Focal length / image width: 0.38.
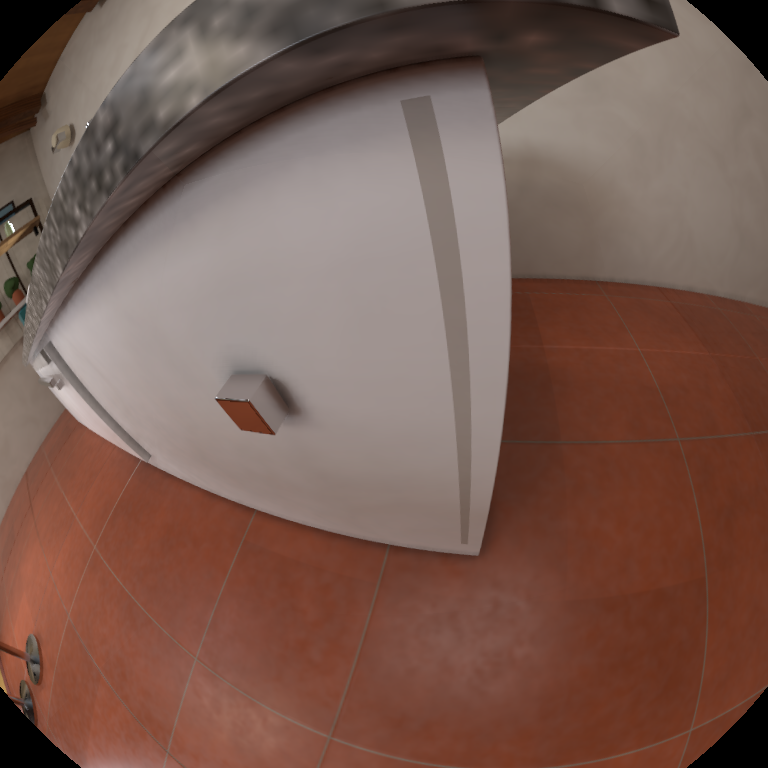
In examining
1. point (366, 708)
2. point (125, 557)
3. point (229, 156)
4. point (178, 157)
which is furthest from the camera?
point (125, 557)

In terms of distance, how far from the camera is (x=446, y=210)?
14.6 cm

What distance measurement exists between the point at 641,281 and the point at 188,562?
279.8 cm

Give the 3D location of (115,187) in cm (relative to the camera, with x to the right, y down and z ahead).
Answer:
(-16.1, -11.8, 9.4)

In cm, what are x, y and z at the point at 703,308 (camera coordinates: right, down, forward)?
(204.7, -48.4, 103.3)

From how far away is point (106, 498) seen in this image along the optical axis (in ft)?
3.554

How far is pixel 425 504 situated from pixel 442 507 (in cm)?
2.9

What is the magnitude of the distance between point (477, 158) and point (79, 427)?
3.646 m

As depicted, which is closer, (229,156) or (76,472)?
(229,156)

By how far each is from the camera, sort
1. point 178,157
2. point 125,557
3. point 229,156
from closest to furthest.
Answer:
point 178,157, point 229,156, point 125,557

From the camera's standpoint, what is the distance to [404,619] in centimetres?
58.2

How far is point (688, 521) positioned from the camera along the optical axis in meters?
0.474

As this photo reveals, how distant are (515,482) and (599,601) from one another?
446 mm

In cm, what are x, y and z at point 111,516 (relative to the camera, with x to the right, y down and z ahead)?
(-146.8, 71.4, 98.4)

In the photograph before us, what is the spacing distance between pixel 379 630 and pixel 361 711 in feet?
0.823

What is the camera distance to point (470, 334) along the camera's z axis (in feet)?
0.671

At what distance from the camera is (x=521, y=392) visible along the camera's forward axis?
1019mm

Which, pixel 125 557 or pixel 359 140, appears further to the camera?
pixel 125 557

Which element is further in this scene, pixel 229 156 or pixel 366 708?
pixel 366 708

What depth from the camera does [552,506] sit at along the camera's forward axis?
69.6 centimetres

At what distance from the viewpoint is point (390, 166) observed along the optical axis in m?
0.134

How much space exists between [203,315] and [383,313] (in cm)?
19.4

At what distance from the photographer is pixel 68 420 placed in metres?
2.085
